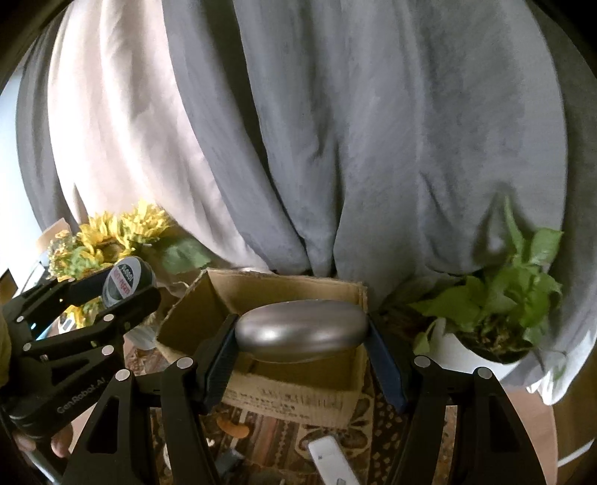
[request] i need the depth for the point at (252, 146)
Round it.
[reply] 25 cm, roughly.
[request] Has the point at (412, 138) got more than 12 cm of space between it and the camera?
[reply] Yes
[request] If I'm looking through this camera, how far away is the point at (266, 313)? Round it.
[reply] Estimated at 10 cm.
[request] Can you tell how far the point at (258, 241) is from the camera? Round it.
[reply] 35 cm or so.
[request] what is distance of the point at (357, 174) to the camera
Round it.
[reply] Looks like 21 cm.
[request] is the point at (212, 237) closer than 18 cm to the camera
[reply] No
